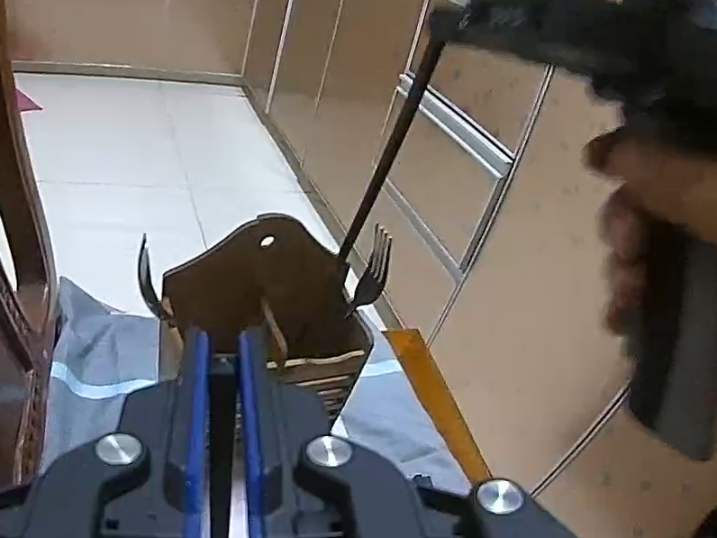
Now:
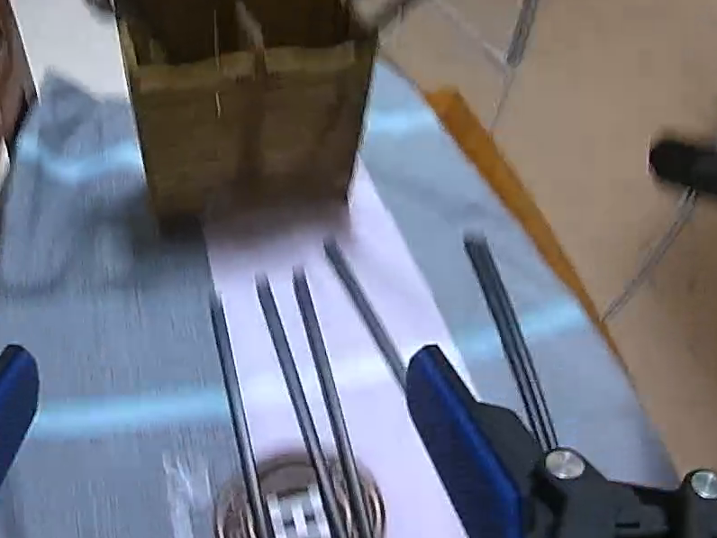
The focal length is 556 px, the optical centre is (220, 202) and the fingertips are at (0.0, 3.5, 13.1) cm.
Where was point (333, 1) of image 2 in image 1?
[336, 294]
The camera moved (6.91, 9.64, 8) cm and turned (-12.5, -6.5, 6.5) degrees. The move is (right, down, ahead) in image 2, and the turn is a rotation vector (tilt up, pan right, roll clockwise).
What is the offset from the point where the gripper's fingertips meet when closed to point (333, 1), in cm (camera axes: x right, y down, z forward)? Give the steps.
Same point in image 1: (336, 294)
Lens distortion: too large to triangulate
Depth by eye ≈ 33.0 cm
Right of the camera ≈ 7.1 cm
Down from the camera ≈ -12.7 cm
From the fingertips = (right, down, depth) - fingertips = (7.1, -12.7, 33.0) - (0.0, 3.5, 13.1) = (7.1, -16.2, 19.9) cm
Between the fingers? no
